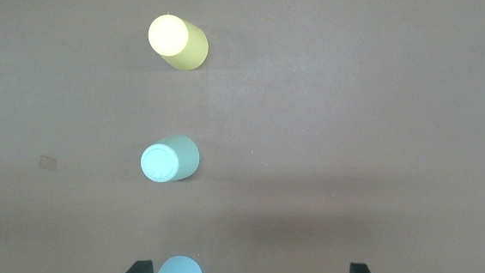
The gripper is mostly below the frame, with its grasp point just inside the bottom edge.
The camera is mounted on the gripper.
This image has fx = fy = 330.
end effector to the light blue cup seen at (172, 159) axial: 315 millimeters
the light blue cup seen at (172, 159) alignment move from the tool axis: Left 135 millimeters; up 10 millimeters
